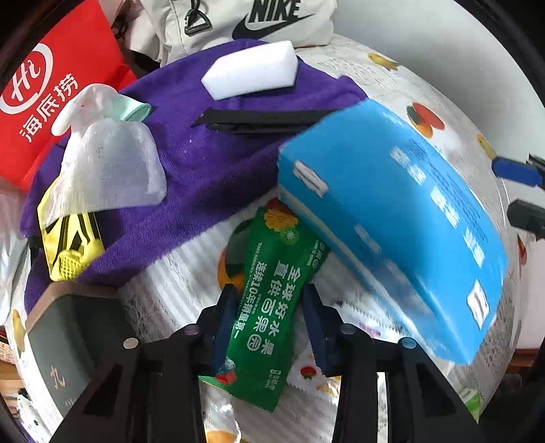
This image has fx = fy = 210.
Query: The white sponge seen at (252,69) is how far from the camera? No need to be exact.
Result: 13 cm
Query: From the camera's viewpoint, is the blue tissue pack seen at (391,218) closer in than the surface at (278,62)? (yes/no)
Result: yes
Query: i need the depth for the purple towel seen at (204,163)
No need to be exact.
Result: 15 cm
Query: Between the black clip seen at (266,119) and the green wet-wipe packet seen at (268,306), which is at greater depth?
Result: the black clip
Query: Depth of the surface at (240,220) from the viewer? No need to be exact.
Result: 14 cm
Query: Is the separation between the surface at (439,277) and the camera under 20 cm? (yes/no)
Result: yes
